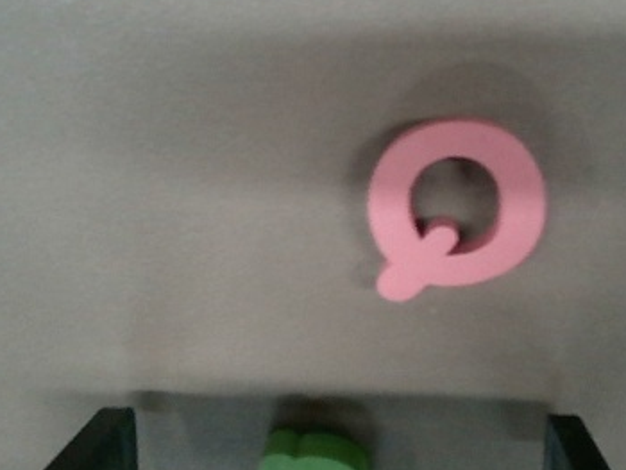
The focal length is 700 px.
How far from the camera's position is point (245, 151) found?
13.6cm

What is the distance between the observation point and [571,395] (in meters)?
0.145

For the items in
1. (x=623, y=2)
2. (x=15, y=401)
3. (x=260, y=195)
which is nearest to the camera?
(x=623, y=2)

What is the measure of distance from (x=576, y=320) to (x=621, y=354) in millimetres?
12

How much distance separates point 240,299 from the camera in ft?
0.483

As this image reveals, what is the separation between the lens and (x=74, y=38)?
133 millimetres

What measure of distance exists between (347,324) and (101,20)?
0.251 ft

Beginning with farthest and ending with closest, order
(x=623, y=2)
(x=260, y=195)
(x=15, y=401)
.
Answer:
(x=15, y=401), (x=260, y=195), (x=623, y=2)

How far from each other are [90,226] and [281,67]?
0.052m

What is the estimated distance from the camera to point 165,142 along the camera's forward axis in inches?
5.43

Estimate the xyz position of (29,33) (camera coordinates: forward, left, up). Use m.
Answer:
(0.134, 0.053, 0.038)

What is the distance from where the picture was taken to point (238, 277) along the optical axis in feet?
0.478

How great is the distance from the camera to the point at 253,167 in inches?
5.40

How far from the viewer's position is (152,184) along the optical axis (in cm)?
14.1

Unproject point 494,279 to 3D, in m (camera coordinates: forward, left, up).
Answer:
(0.138, -0.037, -0.009)

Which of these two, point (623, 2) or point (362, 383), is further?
point (362, 383)

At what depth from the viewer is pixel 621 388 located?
14.2 centimetres

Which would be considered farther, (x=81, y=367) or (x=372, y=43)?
(x=81, y=367)

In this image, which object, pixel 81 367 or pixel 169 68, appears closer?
pixel 169 68

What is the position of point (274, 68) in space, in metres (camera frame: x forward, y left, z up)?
(0.130, 0.007, 0.031)

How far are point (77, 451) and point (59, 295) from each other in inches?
1.31

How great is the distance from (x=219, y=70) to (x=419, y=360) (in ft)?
0.235

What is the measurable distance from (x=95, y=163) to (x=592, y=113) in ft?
0.318
